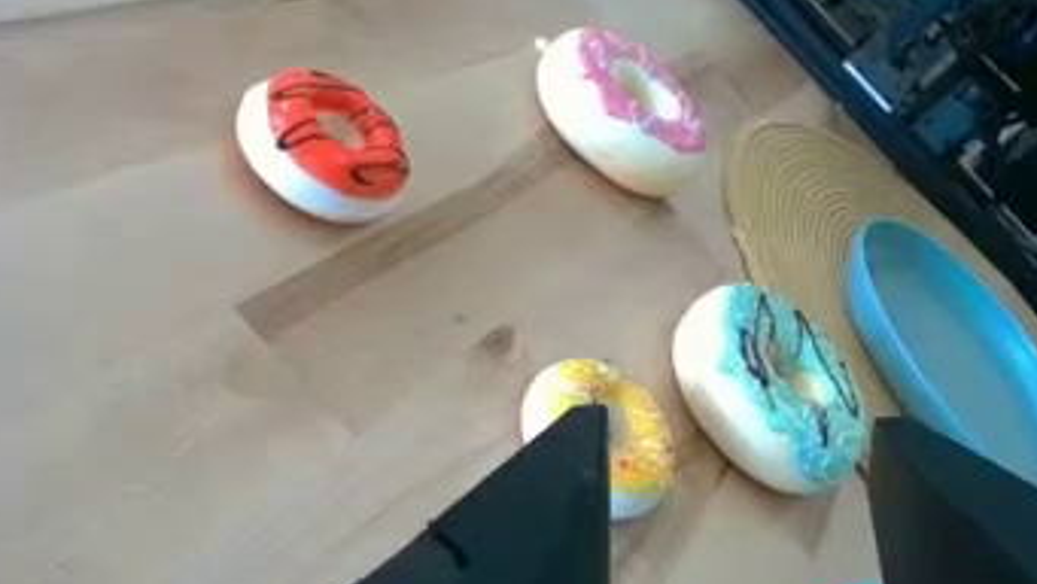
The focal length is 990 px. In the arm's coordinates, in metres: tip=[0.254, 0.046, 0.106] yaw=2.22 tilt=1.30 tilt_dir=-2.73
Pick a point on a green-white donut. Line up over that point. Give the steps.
Green-white donut: at (770, 387)
Spot straight below the gripper: below the image
Error right in the image ~ 0.129 m
Error up in the image ~ 0.170 m
Image right, in the arm's axes = (cos(yaw), sin(yaw)) = (cos(2.22), sin(2.22)) = (-0.605, 0.797)
Image up, in the arm's axes = (-sin(yaw), cos(yaw)) = (-0.797, -0.605)
Move = error right * image right + error up * image up = 0.129 * (-0.605, 0.797) + 0.170 * (-0.797, -0.605) = (-0.214, 0.000) m
Target = tip + move = (0.254, 0.046) + (-0.214, 0.000) = (0.040, 0.046) m
Length of the move = sqrt((-0.214)**2 + 0.000**2) = 0.214 m
Already lined up (within 0.02 m)? 0.214 >= 0.02, so no
